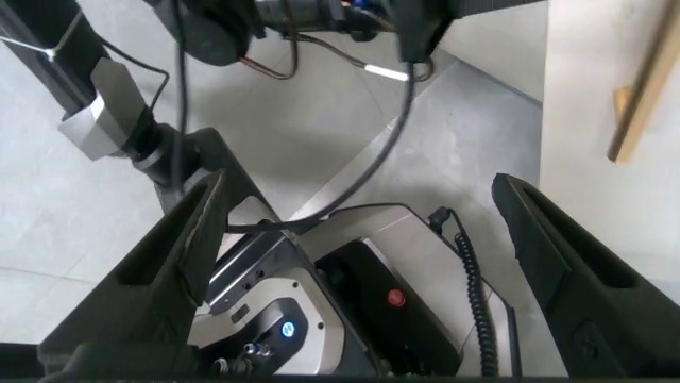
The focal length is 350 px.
Along the camera's viewing axis, point (515, 353) is 63.0 cm out.
Measured in 3D, the distance from point (519, 353) to point (355, 247) is 36.7 cm.
From where the picture was taken, point (448, 117) is about 91.2 cm away.
The distance from the camera to point (284, 318) is 55.2 cm.
Point (284, 318) and point (498, 252) are 46.9 cm apart.
The depth of point (498, 252) is 73.7 cm.
